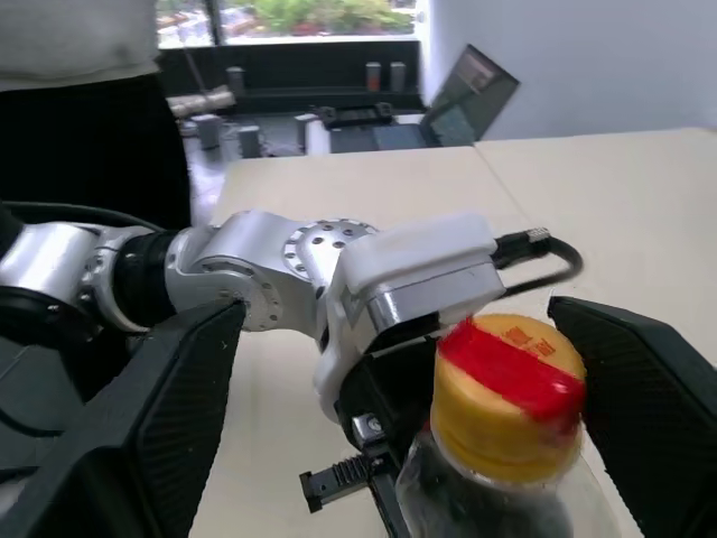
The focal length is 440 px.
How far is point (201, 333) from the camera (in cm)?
7.8
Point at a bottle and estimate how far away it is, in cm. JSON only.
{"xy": [494, 470], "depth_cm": 8.5}
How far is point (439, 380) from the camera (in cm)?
8.8
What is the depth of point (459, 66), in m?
1.00
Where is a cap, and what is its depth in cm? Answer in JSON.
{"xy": [509, 391], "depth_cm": 8.2}
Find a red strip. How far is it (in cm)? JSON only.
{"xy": [533, 386], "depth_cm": 8.3}
